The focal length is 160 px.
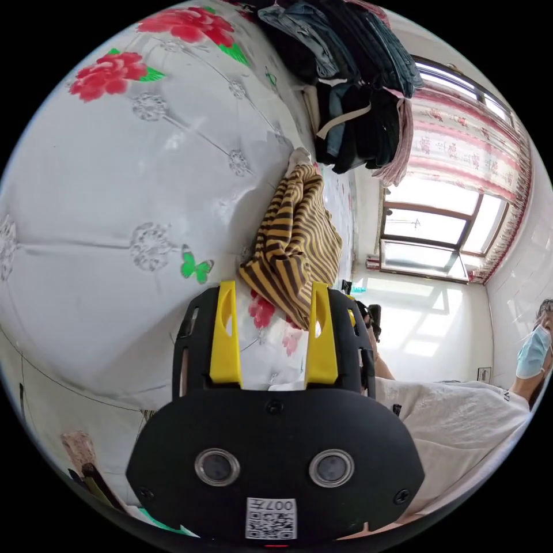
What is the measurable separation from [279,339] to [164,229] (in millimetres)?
276

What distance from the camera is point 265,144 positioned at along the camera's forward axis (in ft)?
0.671

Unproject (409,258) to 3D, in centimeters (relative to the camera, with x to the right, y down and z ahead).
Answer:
(216.8, -37.3, 214.0)

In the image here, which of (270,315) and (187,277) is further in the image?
(270,315)

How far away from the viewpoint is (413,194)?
1.474 metres

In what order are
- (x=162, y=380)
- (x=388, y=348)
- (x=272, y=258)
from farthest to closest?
(x=388, y=348) > (x=272, y=258) > (x=162, y=380)

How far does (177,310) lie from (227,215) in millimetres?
113

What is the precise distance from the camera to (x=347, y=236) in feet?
4.521

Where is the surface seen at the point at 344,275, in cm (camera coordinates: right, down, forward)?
(64.3, -5.8, 149.9)

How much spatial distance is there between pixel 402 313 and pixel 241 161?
9.106 feet

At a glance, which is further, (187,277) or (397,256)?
(397,256)

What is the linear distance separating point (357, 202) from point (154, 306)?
2414 mm

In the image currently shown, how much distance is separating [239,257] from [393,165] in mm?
606

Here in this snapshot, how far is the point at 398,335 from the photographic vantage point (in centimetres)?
194.0

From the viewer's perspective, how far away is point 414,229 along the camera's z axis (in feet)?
6.252

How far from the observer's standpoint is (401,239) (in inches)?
83.71

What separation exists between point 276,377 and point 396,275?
2.727 m

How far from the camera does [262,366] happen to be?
26.3 centimetres

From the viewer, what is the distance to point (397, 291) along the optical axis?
2205mm

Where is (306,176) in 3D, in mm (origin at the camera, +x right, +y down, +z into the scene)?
(51, -196, 264)

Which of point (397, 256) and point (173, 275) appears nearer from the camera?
point (173, 275)

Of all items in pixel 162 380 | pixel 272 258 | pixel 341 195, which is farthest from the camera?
pixel 341 195

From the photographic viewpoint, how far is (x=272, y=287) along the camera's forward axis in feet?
0.679
